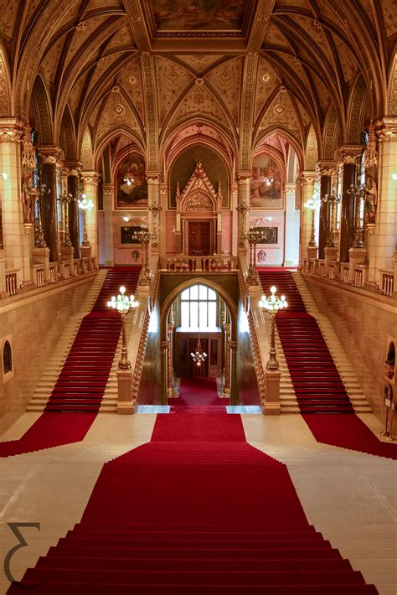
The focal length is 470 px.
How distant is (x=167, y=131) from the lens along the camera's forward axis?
823 inches

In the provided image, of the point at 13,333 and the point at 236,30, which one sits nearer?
the point at 13,333

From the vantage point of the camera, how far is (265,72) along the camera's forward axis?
1936cm

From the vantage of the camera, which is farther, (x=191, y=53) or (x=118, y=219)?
(x=118, y=219)

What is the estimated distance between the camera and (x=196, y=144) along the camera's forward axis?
27219 millimetres

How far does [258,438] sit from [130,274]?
11.3m

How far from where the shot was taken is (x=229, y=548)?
401 cm

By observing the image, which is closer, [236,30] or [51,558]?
[51,558]

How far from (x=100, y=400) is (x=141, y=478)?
707 cm

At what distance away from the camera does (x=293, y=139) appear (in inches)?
847

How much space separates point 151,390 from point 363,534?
13.8 metres

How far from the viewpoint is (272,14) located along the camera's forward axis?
15.3 metres

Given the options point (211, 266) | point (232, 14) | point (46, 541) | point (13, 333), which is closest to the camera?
point (46, 541)

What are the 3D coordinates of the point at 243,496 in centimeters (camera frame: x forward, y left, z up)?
(581, -56, -248)

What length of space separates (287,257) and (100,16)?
16.1m

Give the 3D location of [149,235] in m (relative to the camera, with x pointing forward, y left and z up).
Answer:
(18.73, 1.97, 2.51)

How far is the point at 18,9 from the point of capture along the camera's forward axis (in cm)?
1195

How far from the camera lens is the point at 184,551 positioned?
12.9 ft

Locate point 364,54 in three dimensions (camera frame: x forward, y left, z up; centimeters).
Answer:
(1312, -468, 686)

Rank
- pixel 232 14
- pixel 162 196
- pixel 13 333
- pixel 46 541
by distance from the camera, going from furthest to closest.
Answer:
pixel 162 196 > pixel 232 14 > pixel 13 333 > pixel 46 541

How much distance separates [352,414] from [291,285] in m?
7.78

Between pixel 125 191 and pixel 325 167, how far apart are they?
42.3 feet

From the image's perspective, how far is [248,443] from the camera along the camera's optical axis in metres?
10.0
